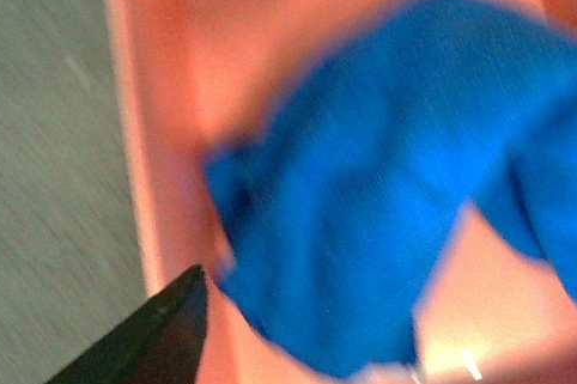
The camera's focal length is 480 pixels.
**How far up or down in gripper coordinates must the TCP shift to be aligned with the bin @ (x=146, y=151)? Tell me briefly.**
Move the gripper 0.8 in down.

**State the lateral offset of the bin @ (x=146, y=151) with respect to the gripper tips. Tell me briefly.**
Looks like 3.5 in to the left.

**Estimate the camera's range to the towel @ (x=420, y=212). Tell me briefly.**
Approximately 8.3 in.

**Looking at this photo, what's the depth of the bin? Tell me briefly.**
The camera is 7.6 in from the bin.

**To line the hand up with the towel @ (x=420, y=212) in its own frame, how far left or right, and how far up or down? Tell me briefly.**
You'd move 0.9 in to the right and 2.1 in down.

